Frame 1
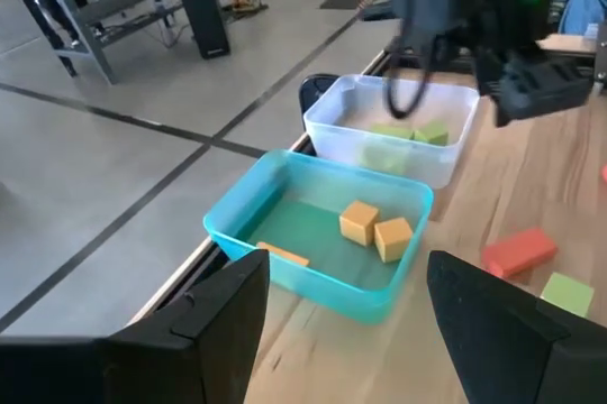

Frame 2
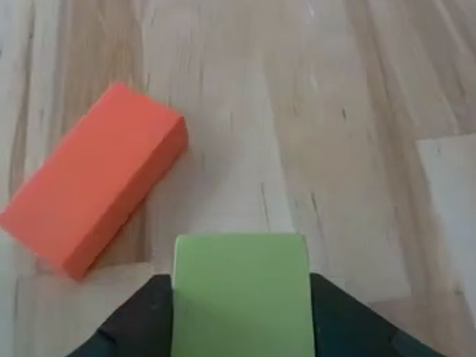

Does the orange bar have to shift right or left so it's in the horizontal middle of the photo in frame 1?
Left.
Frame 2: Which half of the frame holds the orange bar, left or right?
Left.
